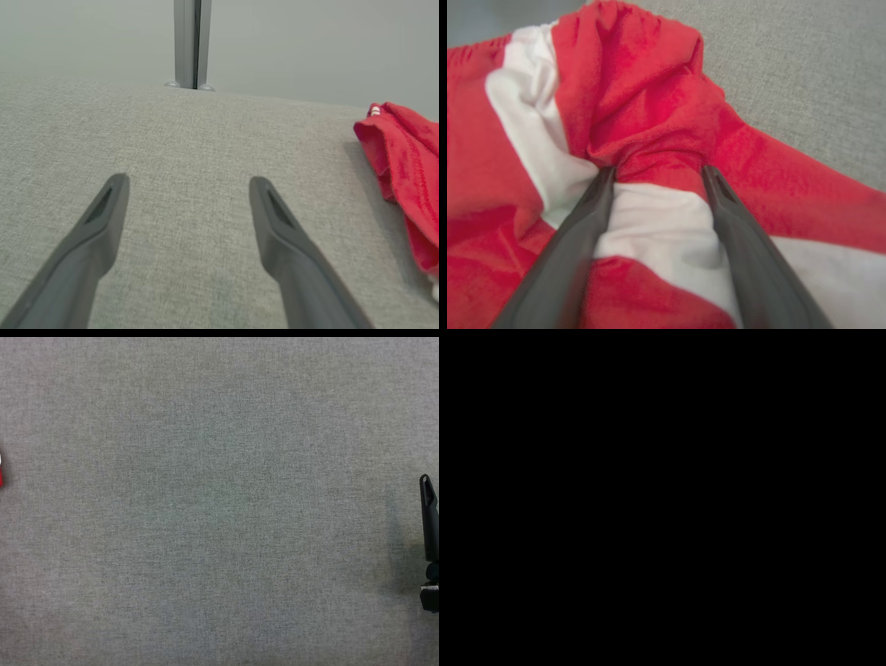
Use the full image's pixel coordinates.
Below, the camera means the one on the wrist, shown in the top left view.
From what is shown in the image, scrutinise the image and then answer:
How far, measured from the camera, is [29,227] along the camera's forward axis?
5.78 inches

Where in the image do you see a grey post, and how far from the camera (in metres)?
(191,14), 0.530 metres

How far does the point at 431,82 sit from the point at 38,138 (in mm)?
594

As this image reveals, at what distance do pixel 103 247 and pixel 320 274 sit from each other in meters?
0.054

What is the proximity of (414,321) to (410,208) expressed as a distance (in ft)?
0.171

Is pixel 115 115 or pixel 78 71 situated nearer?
pixel 115 115

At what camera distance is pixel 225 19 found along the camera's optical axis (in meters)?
0.521

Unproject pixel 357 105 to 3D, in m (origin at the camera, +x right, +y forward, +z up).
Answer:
(0.248, 0.575, 0.107)

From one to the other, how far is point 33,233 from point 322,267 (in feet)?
0.451

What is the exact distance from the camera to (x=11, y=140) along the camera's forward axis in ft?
0.666

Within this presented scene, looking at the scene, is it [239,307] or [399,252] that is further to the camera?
[399,252]

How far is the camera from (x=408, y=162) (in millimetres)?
173

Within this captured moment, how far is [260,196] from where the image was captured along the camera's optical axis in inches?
3.84

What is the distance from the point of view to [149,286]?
130 mm

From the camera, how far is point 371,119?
22.0 cm

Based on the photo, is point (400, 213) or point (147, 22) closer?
point (400, 213)

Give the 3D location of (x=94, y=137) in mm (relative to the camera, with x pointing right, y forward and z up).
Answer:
(-92, 216, 20)

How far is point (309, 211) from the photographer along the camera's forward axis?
0.582 feet
